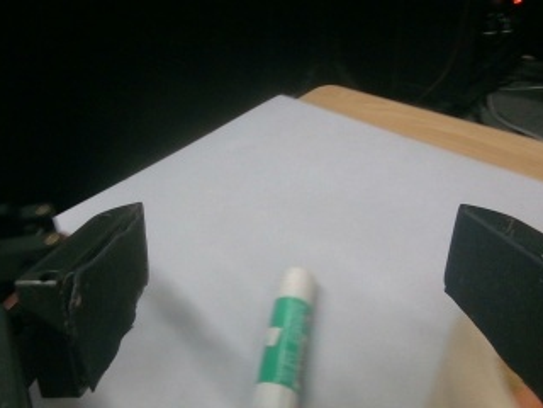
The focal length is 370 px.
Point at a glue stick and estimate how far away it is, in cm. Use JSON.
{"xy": [285, 339], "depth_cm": 22.1}
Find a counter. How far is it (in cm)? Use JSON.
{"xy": [307, 186], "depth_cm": 36.6}
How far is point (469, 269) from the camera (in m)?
0.084
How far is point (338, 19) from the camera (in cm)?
142.3
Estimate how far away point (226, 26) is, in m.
1.121
